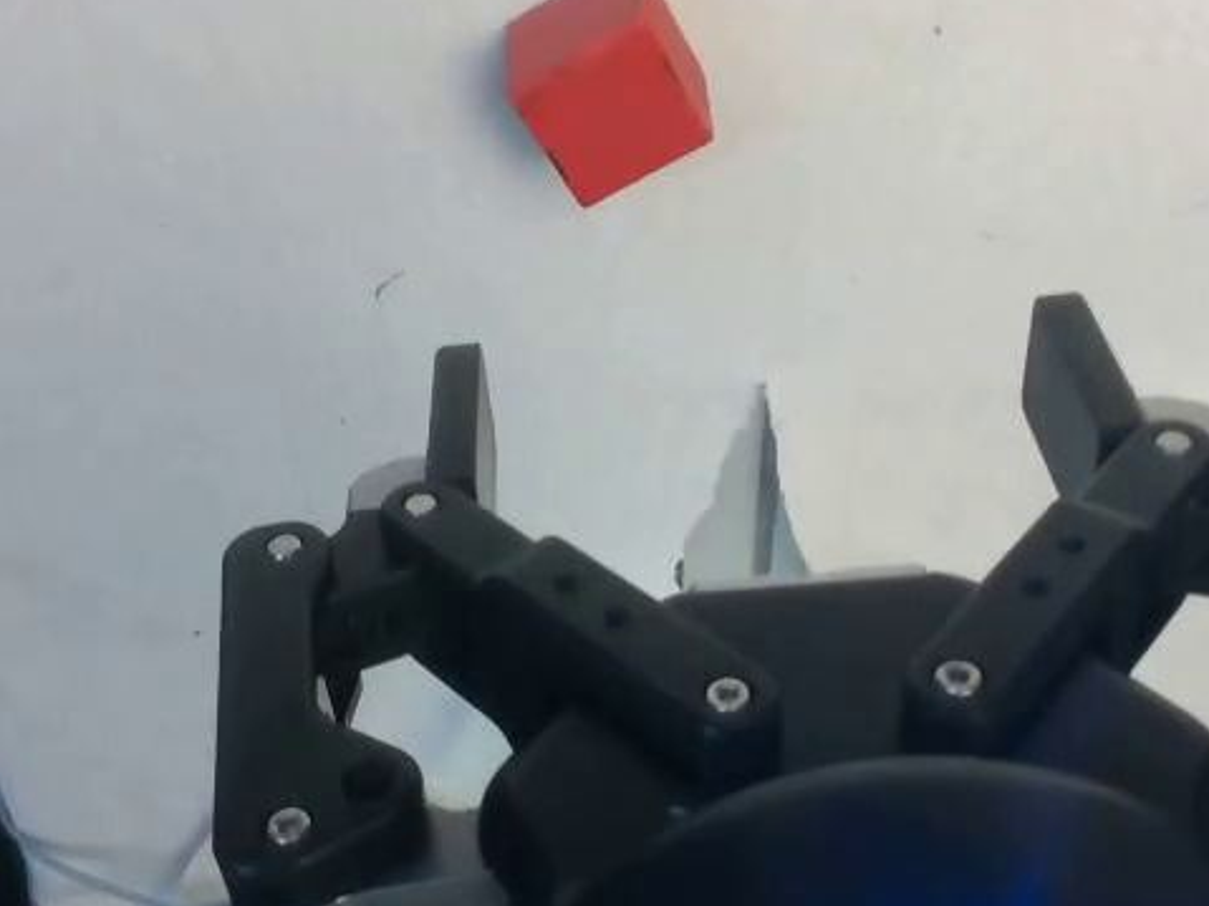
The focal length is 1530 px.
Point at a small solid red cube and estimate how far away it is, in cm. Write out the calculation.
Location: (612, 74)
Endpoints: (525, 126), (685, 39)
Size in pixels = √((685 - 525)² + (126 - 39)²) = 182 px
True size ≈ 5.8 cm
Distance from the camera = focal length · true size / size in pixels = 1530 · 5.8 / 182 = 48.8 cm
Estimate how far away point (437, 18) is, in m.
0.52
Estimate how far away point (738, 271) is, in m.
0.58
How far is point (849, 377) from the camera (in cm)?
61.6
